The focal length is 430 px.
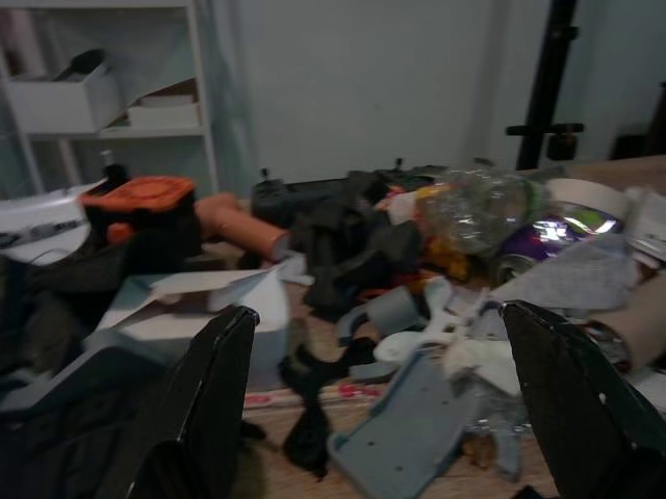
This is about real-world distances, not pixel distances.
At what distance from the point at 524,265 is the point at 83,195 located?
33.2 cm

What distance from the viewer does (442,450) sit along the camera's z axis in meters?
0.209

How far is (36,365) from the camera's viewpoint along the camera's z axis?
20.1 centimetres

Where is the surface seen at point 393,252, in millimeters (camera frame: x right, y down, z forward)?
(36, 3, 288)

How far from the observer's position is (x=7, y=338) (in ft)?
0.691

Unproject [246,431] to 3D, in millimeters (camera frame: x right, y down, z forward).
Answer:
(-49, 96, 218)

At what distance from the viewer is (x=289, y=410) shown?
243 mm

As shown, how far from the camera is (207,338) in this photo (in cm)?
8.5

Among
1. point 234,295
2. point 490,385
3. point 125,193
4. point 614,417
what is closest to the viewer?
point 614,417

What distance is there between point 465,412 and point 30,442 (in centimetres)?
20.2

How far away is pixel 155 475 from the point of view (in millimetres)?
60

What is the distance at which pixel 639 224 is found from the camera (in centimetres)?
35.0

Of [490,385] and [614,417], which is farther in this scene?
[490,385]

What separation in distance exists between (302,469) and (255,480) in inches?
0.92

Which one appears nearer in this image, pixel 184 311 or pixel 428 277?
pixel 184 311

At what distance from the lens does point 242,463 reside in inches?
8.39

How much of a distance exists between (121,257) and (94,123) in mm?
1076

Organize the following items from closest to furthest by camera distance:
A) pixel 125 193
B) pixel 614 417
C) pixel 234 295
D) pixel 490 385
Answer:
1. pixel 614 417
2. pixel 490 385
3. pixel 234 295
4. pixel 125 193

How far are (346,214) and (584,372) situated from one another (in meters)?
0.251

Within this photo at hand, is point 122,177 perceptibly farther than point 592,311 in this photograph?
Yes

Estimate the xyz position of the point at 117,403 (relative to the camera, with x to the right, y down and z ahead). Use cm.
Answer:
(-10.4, 7.3, 19.4)

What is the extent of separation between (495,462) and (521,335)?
0.475ft

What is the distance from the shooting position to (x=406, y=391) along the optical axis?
24.0 centimetres
